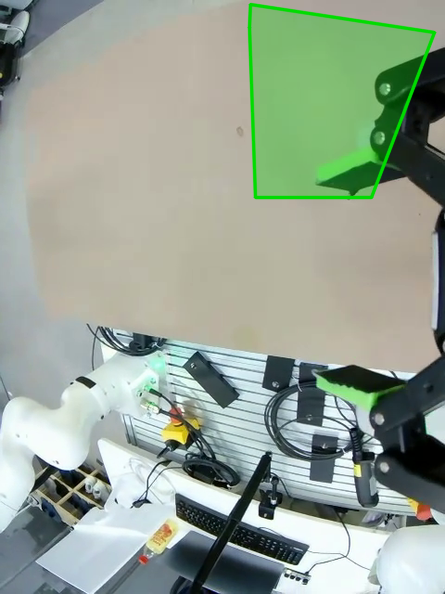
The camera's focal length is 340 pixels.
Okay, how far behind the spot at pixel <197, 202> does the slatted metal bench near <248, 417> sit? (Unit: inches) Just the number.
10.5

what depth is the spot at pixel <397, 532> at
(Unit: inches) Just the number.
13.4

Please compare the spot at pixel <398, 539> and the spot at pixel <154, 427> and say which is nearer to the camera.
spot at pixel <398, 539>

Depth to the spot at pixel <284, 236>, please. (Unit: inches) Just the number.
18.6

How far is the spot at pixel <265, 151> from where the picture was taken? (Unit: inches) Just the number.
17.6

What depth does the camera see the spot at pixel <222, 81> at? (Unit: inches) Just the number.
17.2

